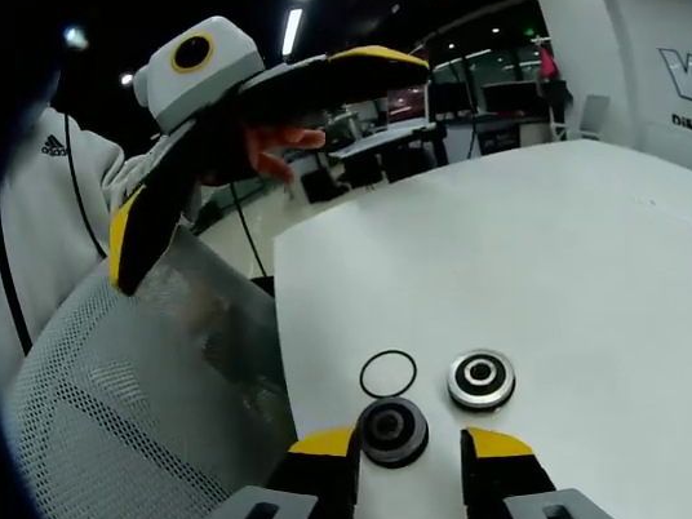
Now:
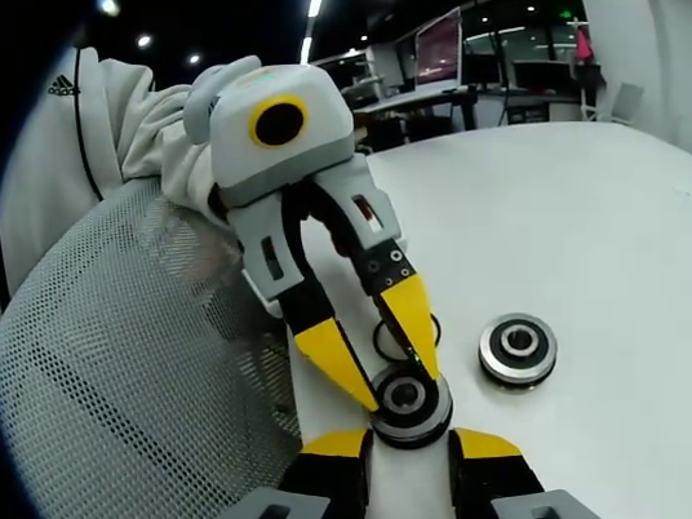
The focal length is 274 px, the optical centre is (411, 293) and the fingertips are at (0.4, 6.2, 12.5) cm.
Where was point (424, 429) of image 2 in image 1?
[403, 452]
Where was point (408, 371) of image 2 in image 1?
[389, 404]
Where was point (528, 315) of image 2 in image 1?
[488, 350]
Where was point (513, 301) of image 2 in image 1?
[477, 336]
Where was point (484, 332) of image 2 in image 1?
[451, 367]
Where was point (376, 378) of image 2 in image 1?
[363, 411]
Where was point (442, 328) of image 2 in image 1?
[417, 367]
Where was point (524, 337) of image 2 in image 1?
[484, 369]
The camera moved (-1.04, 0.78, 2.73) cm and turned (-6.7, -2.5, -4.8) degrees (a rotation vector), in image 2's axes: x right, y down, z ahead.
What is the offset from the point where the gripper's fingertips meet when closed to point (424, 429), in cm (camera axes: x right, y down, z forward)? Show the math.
Same point in image 1: (403, 452)
Lens distortion: too large to triangulate
Depth by eye ≈ 11.1 cm
Right of the camera ≈ 0.6 cm
Down from the camera ≈ 6.0 cm
From the fingertips = (right, down, depth) - fingertips = (0.6, 6.0, 11.1) - (0.4, 6.2, 12.5) = (0.2, -0.2, -1.4) cm
Between the fingers? yes
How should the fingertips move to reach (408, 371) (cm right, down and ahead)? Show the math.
Same point in image 1: (389, 404)
Lens distortion: too large to triangulate
Depth by eye ≈ 13.1 cm
Right of the camera = (x - centre x) × depth / focal length = (408 - 411) × 13.1 / 274 = -0.1 cm
Down from the camera = (y - centre y) × depth / focal length = (371 - 293) × 13.1 / 274 = 3.7 cm
From the fingertips = (right, down, depth) - fingertips = (-0.1, 3.7, 13.1) - (0.4, 6.2, 12.5) = (-0.5, -2.5, 0.6) cm
Between the fingers? no
